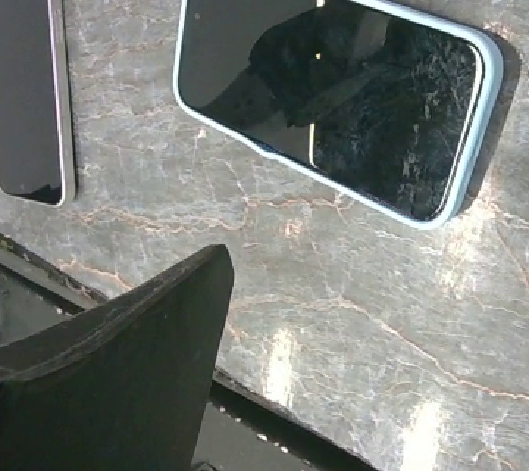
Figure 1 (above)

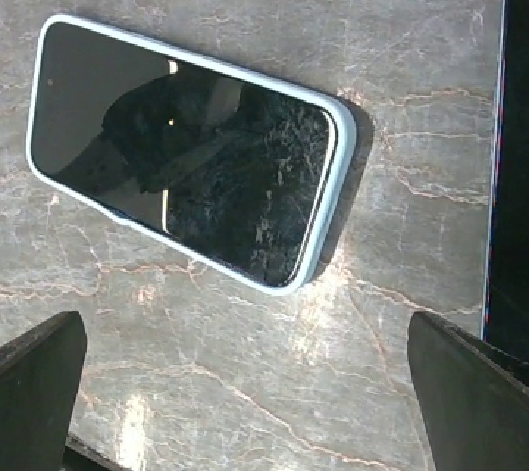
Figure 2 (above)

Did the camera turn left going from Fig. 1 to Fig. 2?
no
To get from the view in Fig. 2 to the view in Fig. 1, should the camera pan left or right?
left
